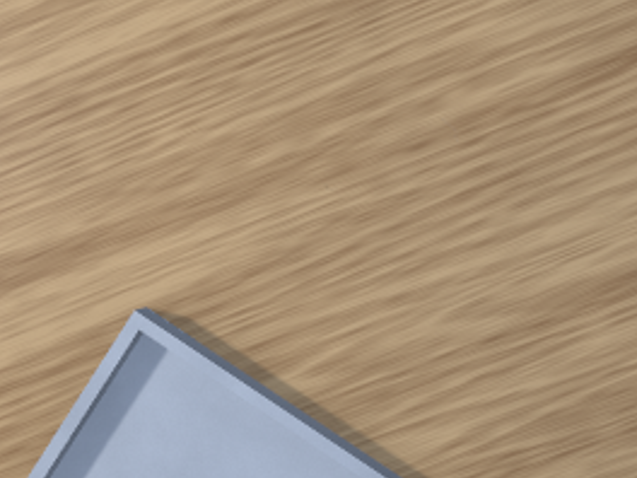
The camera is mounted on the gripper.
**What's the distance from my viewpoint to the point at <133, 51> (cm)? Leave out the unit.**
28.6

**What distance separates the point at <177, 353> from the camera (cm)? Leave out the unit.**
27.5

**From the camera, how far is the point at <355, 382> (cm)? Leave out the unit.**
27.5

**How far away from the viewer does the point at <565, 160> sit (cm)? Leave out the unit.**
26.0

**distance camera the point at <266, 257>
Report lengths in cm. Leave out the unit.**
28.0

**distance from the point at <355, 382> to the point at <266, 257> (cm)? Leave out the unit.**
5.8

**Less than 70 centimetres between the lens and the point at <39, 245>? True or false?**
true

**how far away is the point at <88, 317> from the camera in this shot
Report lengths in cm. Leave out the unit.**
29.2

